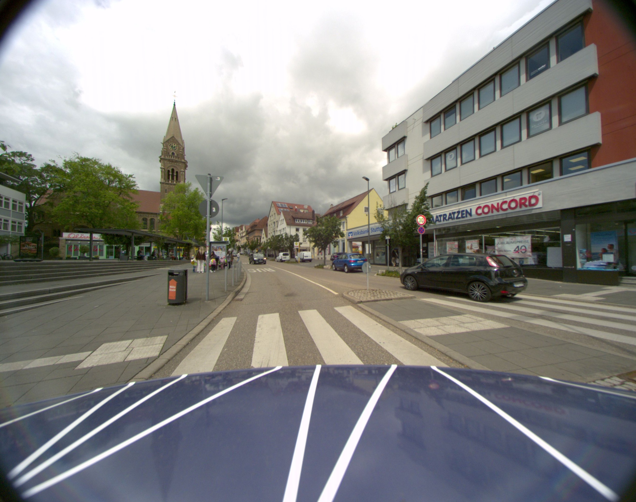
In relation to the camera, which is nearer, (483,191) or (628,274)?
(628,274)

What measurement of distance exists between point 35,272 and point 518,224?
959 inches

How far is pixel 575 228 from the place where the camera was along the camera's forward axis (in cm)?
1023

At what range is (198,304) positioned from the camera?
7.09 meters

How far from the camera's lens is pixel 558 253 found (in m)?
11.2

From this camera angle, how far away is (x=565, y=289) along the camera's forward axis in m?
9.27

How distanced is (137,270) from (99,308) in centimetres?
1113

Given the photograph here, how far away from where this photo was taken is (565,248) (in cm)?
1043

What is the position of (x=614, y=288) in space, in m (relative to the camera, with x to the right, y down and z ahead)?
(12.13, 1.44, 9.18)

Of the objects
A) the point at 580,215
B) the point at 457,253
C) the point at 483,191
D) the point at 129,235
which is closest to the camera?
the point at 580,215

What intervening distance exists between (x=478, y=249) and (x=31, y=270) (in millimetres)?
22455

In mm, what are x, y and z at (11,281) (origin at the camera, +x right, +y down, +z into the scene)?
(-10667, 956, 7735)

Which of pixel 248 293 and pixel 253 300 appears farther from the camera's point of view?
pixel 248 293

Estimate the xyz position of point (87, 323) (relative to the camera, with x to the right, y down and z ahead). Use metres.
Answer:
(-5.33, 1.61, 5.14)

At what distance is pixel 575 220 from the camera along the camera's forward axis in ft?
33.2

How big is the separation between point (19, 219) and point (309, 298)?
185 feet

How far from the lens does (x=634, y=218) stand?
342 inches

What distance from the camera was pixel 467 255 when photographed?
48.6 ft

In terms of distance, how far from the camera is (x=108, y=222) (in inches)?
1708

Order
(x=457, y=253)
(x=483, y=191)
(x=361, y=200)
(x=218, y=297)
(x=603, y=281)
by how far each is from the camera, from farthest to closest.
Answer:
(x=361, y=200) → (x=483, y=191) → (x=457, y=253) → (x=603, y=281) → (x=218, y=297)

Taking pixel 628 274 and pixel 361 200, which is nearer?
pixel 628 274

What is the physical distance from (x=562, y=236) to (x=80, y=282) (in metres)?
22.0

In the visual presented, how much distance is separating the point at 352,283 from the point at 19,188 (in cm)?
5947
